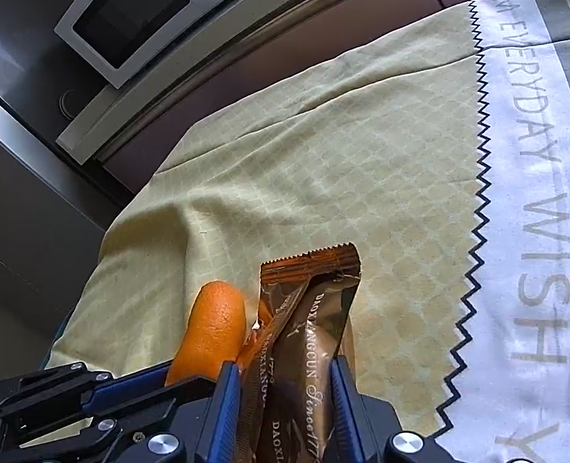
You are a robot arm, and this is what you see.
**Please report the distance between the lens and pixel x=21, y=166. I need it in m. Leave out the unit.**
0.661

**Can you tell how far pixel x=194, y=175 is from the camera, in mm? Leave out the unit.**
346

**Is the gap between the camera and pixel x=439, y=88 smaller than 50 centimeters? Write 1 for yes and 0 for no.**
1

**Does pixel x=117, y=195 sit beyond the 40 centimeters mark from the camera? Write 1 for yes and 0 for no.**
1

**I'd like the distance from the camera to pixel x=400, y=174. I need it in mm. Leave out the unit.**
181

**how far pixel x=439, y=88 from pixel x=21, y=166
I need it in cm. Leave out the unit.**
77.8

